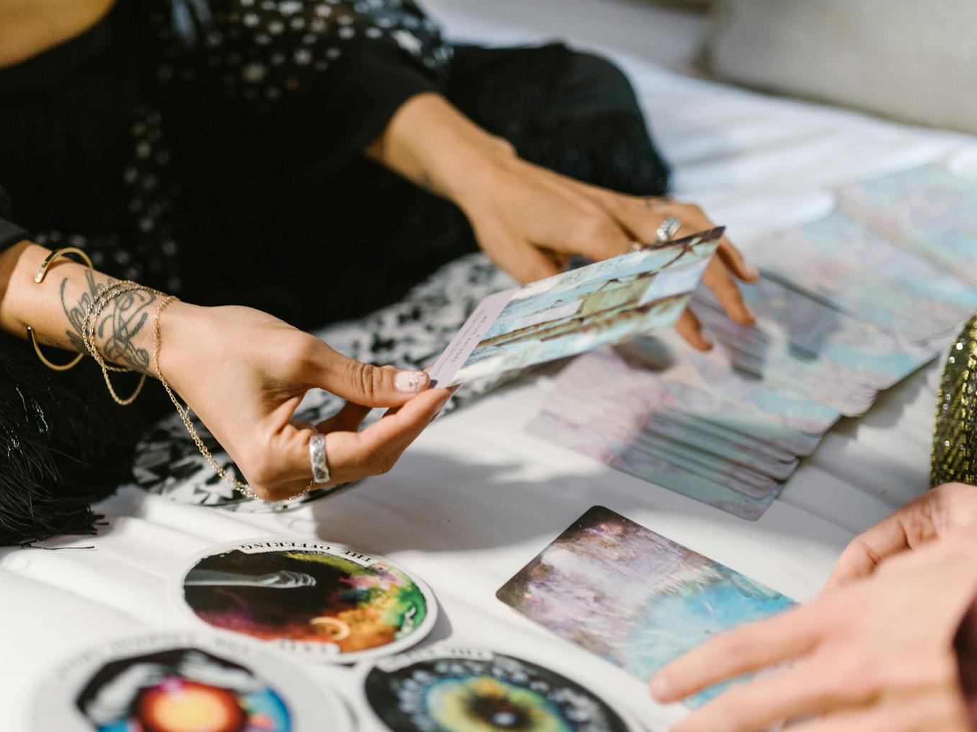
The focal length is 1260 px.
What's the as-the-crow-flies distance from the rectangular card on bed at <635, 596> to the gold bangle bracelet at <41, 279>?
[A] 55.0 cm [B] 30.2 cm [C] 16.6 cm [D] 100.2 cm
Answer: B
